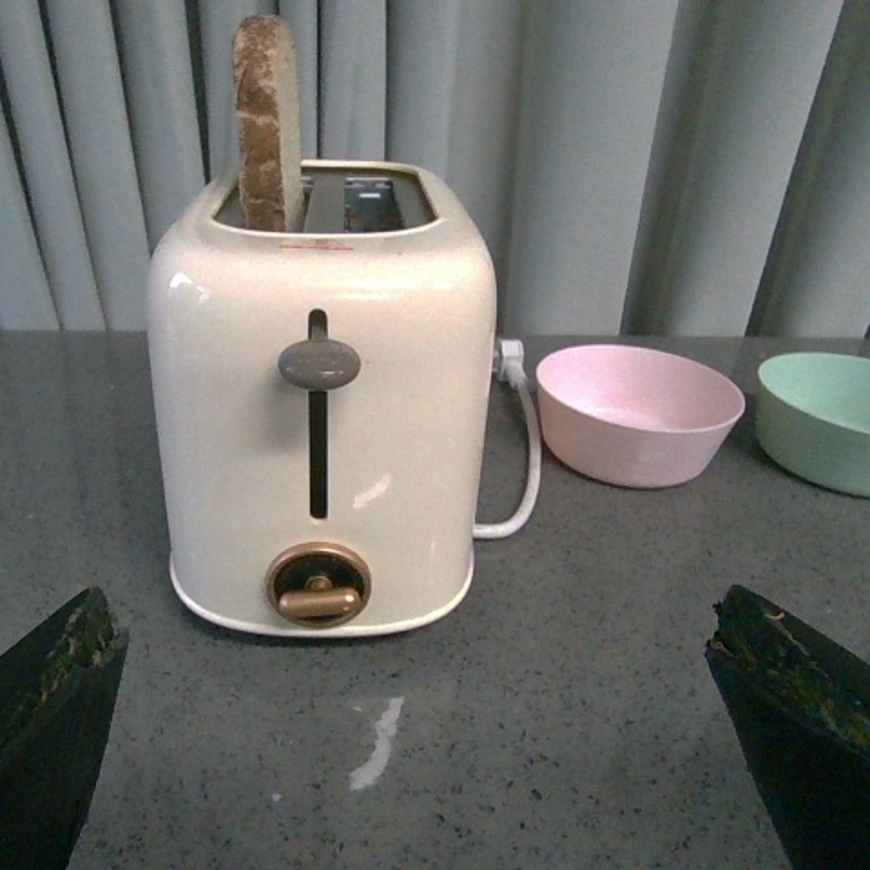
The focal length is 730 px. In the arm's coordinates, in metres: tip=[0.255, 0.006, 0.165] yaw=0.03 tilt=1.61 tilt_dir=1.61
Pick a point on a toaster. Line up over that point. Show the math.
Toaster: pixel (321, 354)
Going straight down, the gripper lands: below the image
Error right in the image ≈ -0.015 m
Error up in the image ≈ 0.119 m
Image right, in the arm's axes = (cos(yaw), sin(yaw)) = (cos(0.03), sin(0.03)) = (1.000, 0.030)
Image up, in the arm's axes = (-sin(yaw), cos(yaw)) = (-0.030, 1.000)
Move = error right × image right + error up × image up = -0.015 × (1.000, 0.030) + 0.119 × (-0.030, 1.000) = (-0.019, 0.119) m
Goal = tip + move = (0.255, 0.006) + (-0.019, 0.119) = (0.236, 0.125) m
Distance to move = √((-0.019)² + 0.119²) = 0.121 m
Lined up to begin with (within 0.02 m)? 0.121 ≥ 0.02, so no
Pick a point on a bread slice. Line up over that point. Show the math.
Bread slice: pixel (263, 64)
Going straight down, the gripper lands: below the image
Error right in the image ≈ -0.041 m
Error up in the image ≈ 0.225 m
Image right, in the arm's axes = (cos(yaw), sin(yaw)) = (cos(0.03), sin(0.03)) = (1.000, 0.030)
Image up, in the arm's axes = (-sin(yaw), cos(yaw)) = (-0.030, 1.000)
Move = error right × image right + error up × image up = -0.041 × (1.000, 0.030) + 0.225 × (-0.030, 1.000) = (-0.048, 0.224) m
Goal = tip + move = (0.255, 0.006) + (-0.048, 0.224) = (0.207, 0.230) m
Distance to move = √((-0.048)² + 0.224²) = 0.229 m
Lined up to begin with (within 0.02 m)? 0.229 ≥ 0.02, so no
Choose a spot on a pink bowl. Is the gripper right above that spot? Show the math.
Pink bowl: pixel (642, 403)
Going straight down, the gripper lands: below the image
Error right in the image ≈ 0.194 m
Error up in the image ≈ 0.352 m
Image right, in the arm's axes = (cos(yaw), sin(yaw)) = (cos(0.03), sin(0.03)) = (1.000, 0.030)
Image up, in the arm's axes = (-sin(yaw), cos(yaw)) = (-0.030, 1.000)
Move = error right × image right + error up × image up = 0.194 × (1.000, 0.030) + 0.352 × (-0.030, 1.000) = (0.183, 0.358) m
Goal = tip + move = (0.255, 0.006) + (0.183, 0.358) = (0.438, 0.364) m
Distance to move = √(0.183² + 0.358²) = 0.402 m
Lined up (within 0.02 m)? 0.402 ≥ 0.02, so no
